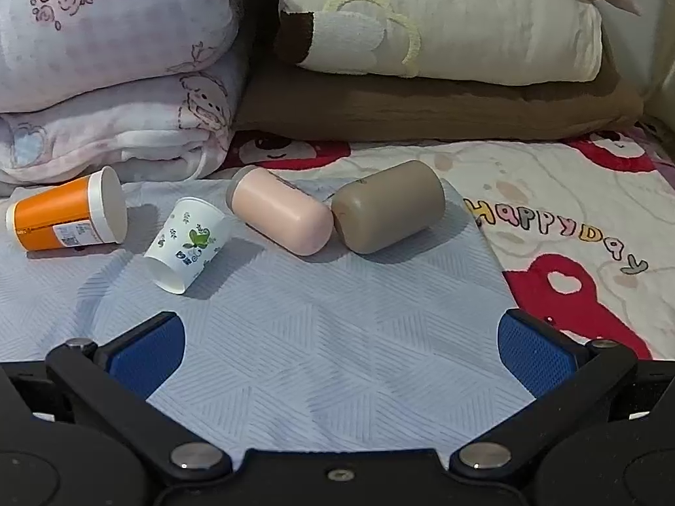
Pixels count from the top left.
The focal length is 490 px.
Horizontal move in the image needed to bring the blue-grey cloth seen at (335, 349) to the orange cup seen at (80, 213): left.
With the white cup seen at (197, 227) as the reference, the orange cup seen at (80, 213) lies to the left in the picture.
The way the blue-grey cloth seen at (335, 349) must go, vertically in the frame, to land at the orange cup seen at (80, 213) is up.
